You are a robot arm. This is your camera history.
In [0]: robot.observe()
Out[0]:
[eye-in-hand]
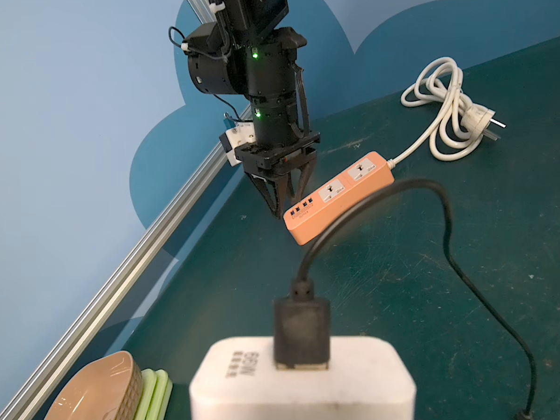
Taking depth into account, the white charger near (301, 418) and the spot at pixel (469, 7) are 58.0 cm apart.
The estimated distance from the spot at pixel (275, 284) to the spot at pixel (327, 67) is 44.1 cm.
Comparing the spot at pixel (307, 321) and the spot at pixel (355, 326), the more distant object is the spot at pixel (355, 326).
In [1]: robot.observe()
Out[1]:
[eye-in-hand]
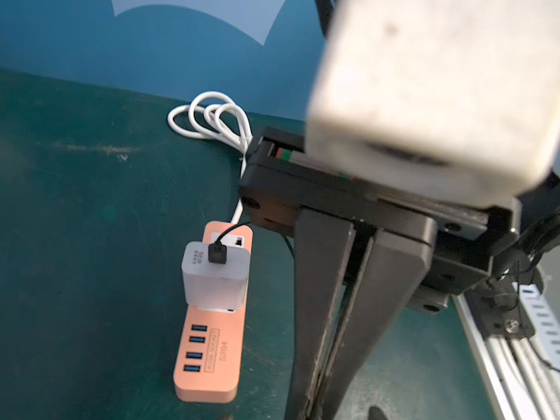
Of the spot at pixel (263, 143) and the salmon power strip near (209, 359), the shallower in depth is the spot at pixel (263, 143).
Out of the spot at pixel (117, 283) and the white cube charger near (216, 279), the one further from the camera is the spot at pixel (117, 283).
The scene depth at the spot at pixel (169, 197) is 37.1 cm.
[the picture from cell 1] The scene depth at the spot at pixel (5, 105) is 42.3 cm.
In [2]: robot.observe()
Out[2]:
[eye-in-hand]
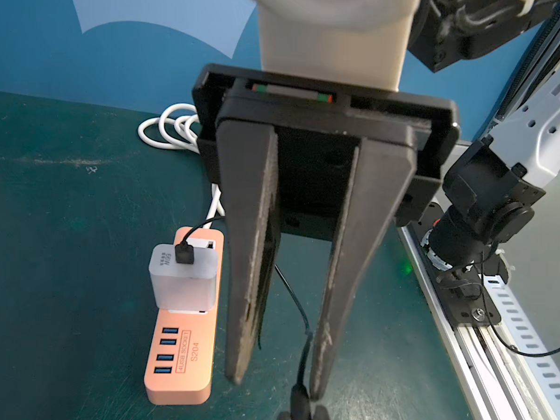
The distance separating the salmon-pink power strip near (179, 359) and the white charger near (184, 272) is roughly 6.5 cm.
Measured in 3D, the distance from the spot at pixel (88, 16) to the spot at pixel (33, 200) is 24.3 cm.
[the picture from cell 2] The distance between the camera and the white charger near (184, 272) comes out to 24.7 cm.
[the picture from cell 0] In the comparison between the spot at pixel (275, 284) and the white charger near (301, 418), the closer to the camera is the white charger near (301, 418).
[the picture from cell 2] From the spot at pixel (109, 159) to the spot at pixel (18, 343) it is 22.1 cm.
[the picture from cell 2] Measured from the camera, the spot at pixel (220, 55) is 48.1 cm away.
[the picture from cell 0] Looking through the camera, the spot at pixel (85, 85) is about 52.8 cm away.
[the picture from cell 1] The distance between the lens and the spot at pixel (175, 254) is 32.5 cm.
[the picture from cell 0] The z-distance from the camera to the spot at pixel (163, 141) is 61.3 cm.
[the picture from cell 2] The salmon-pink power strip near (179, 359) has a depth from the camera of 24.7 cm.
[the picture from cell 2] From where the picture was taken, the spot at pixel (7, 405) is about 23.2 cm away.
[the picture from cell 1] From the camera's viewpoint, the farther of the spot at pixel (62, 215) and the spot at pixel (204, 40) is the spot at pixel (204, 40).
